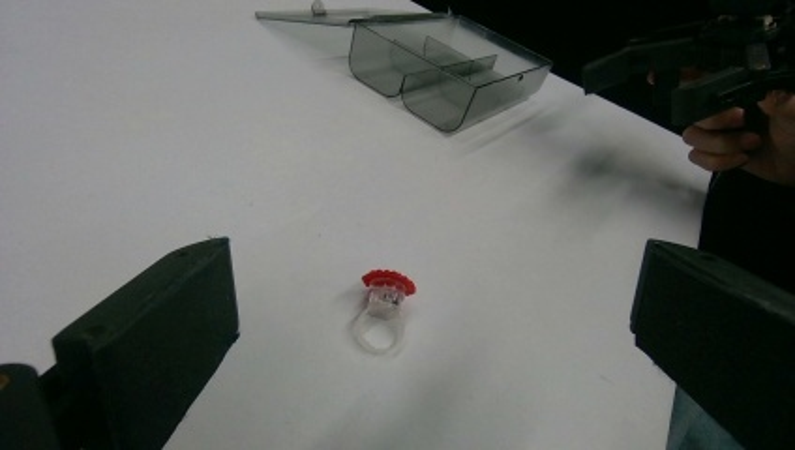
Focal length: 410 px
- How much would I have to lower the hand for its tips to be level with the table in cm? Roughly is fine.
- The drop is 8 cm.
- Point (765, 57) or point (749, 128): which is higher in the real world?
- It's point (765, 57).
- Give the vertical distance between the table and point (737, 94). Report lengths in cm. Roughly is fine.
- Its height is 11 cm.
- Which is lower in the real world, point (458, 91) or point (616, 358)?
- It's point (616, 358).
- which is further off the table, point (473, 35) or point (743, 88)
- Point (743, 88) is higher.
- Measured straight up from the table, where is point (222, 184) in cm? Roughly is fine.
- It's 0 cm up.
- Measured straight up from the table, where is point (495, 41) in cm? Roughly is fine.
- It's 4 cm up.
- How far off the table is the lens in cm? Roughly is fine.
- It's 15 cm up.
